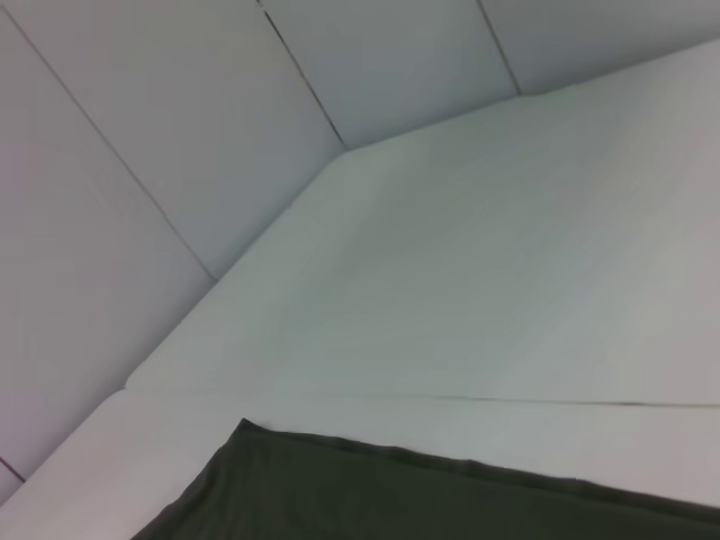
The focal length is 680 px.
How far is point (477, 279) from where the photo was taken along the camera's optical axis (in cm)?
67.2

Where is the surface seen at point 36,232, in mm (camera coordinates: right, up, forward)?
(-433, 53, 904)

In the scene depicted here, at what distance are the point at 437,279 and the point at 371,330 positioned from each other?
8.7 centimetres

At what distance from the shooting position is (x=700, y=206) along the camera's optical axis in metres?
0.58

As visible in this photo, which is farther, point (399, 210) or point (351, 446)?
point (399, 210)

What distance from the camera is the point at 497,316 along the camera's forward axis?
1.985 feet

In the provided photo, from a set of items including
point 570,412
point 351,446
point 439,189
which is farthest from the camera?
point 439,189

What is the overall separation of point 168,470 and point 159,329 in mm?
364

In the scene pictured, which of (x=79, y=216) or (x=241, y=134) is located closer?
(x=79, y=216)

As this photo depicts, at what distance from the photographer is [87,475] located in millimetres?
787

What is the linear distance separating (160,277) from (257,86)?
1.228 ft

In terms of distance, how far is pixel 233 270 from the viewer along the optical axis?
1.09m

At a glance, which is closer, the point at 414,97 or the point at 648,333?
the point at 648,333

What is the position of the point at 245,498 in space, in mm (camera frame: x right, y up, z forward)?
(-102, -192, 581)

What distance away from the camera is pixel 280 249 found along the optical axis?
1052mm

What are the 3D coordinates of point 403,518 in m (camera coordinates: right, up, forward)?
(0.025, -0.169, 0.472)

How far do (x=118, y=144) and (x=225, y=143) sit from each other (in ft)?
0.60

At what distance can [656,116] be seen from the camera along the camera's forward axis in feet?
2.45

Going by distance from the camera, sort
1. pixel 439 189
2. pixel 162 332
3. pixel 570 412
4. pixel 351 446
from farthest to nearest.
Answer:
pixel 162 332 → pixel 439 189 → pixel 351 446 → pixel 570 412

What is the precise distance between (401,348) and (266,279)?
0.38 m

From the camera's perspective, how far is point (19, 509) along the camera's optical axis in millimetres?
808

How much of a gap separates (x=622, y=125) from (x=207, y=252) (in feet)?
2.11

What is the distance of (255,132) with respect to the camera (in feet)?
3.83
